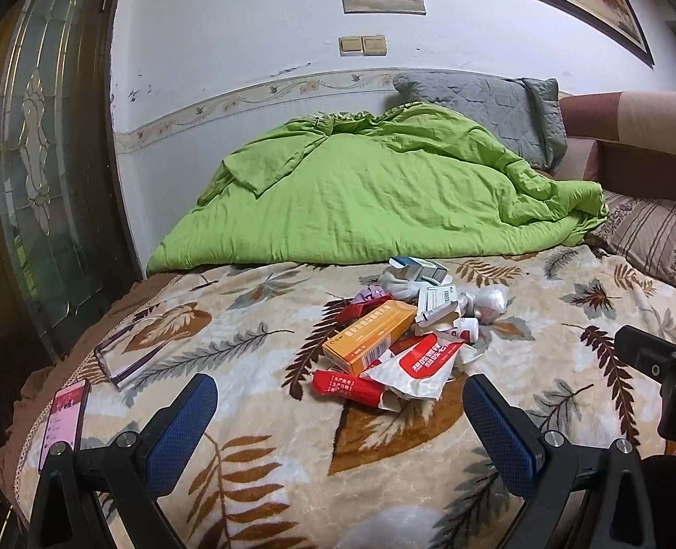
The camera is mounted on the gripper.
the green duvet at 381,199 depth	0.689 meters.
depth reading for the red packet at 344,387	0.241 meters.
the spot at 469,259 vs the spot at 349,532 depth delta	0.450 meters.
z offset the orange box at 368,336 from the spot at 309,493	0.132 meters.
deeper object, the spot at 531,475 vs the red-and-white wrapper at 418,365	The red-and-white wrapper at 418,365.
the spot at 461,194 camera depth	0.701 meters.
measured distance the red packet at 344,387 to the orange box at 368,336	0.071 meters.
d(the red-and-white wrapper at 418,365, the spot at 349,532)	0.158 meters.
